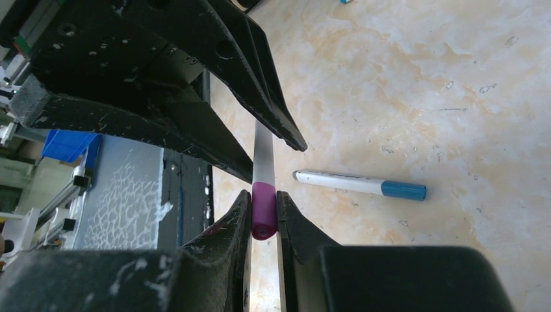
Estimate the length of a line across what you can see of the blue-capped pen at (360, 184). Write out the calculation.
Actual size: about 12.3 cm
Endpoints: (293, 176), (426, 193)
Size in the image = sqrt((426 - 293)^2 + (193 - 176)^2) = 134 px
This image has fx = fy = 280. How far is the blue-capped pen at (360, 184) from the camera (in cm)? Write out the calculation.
Distance = focal length * actual size / size in the image = 280 * 12.3 / 134 = 25.7 cm
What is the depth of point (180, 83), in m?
0.171
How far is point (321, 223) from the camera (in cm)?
25.8
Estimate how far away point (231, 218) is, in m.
0.102
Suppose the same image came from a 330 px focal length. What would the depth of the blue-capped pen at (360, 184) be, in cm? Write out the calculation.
Distance = focal length * actual size / size in the image = 330 * 12.3 / 134 = 30.3 cm
